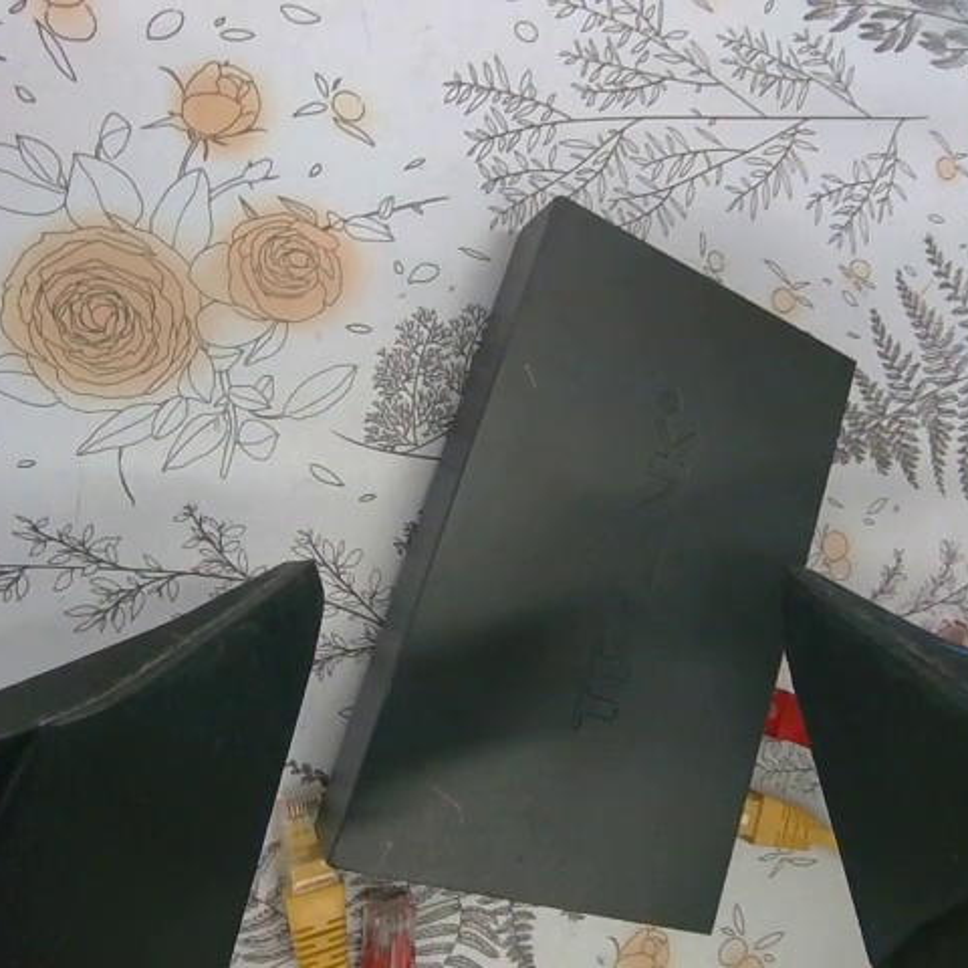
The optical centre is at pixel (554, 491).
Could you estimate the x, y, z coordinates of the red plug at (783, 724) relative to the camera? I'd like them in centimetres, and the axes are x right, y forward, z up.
(6.3, 21.9, -6.5)
